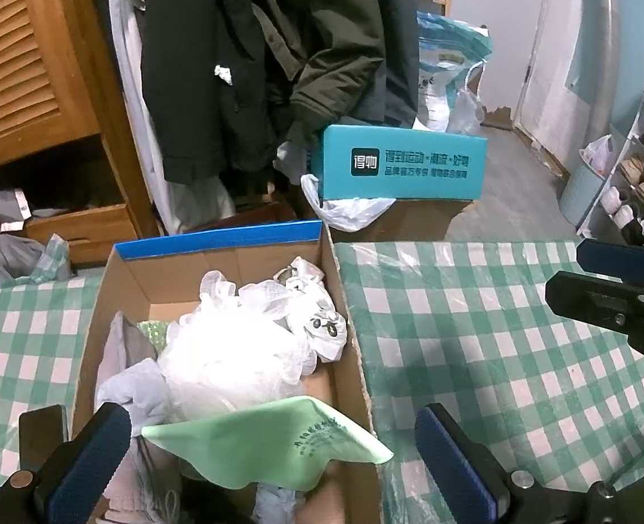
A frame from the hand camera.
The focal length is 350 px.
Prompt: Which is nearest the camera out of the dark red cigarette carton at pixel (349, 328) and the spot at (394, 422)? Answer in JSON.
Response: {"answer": null}

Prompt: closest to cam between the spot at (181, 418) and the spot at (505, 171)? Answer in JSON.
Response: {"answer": "spot at (181, 418)"}

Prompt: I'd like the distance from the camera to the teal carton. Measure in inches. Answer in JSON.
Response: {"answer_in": 24.1}

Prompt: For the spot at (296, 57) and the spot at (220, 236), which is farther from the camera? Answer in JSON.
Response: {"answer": "spot at (296, 57)"}

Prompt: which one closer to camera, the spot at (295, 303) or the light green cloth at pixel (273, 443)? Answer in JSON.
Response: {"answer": "light green cloth at pixel (273, 443)"}

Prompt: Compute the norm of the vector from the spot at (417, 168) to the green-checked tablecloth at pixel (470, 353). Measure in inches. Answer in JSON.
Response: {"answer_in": 14.3}

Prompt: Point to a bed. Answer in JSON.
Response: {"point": null}

